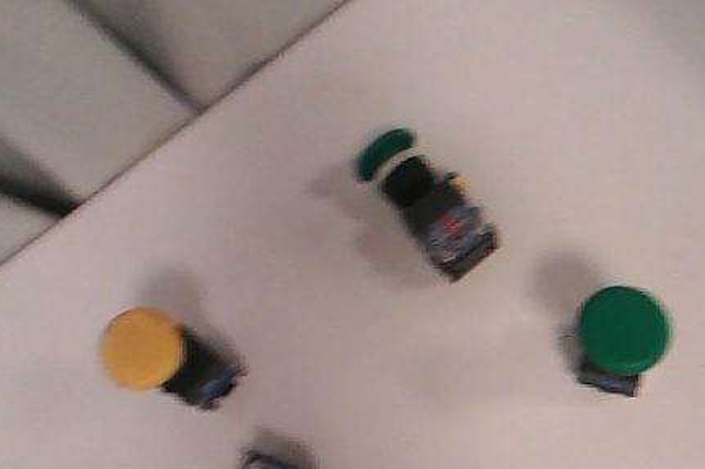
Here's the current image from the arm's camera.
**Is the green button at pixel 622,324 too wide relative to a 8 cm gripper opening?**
Nope.

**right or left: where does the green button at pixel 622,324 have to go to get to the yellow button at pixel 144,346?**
Left.

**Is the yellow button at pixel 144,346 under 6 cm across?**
Yep.

